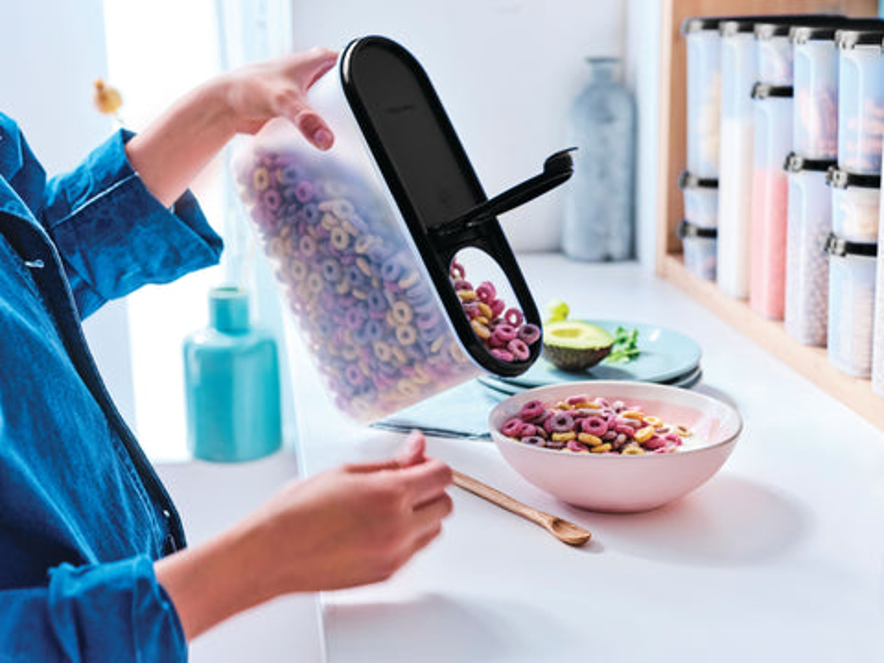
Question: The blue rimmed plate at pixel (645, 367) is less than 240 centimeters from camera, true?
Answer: Yep.

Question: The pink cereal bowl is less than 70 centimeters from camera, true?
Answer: Nope.

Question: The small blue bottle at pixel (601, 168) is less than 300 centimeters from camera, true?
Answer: Yep.

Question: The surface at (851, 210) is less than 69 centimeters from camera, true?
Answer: Nope.

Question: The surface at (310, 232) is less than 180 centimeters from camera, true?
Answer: Yep.

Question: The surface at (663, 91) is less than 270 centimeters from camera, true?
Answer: Yep.

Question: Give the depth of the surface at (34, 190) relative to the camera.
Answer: 109.6 centimeters.

